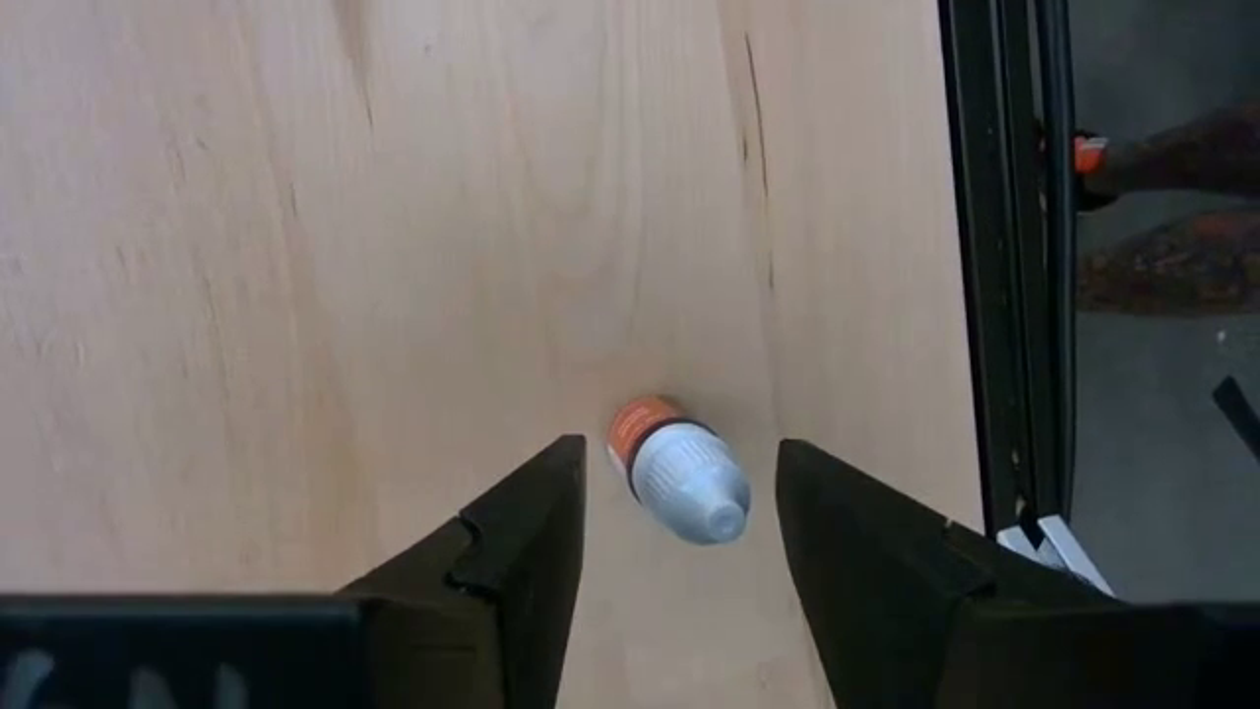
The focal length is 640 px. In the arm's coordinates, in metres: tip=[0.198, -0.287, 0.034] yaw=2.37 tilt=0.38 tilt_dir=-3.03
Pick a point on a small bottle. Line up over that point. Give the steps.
Small bottle: at (676, 463)
Where the gripper would land: (694, 471)
Error right in the image ~ -0.005 m
Error up in the image ~ 0.002 m
Image right, in the arm's axes = (cos(yaw), sin(yaw)) = (cos(2.37), sin(2.37)) = (-0.717, 0.697)
Image up, in the arm's axes = (-sin(yaw), cos(yaw)) = (-0.697, -0.717)
Move = error right * image right + error up * image up = -0.005 * (-0.717, 0.697) + 0.002 * (-0.697, -0.717) = (0.002, -0.005) m
New position = tip + move = (0.198, -0.287) + (0.002, -0.005) = (0.200, -0.292) m
Distance to move = sqrt(0.002**2 + (-0.005)**2) = 0.005 m
Lined up to begin with (within 0.02 m)? 0.005 < 0.02, so yes
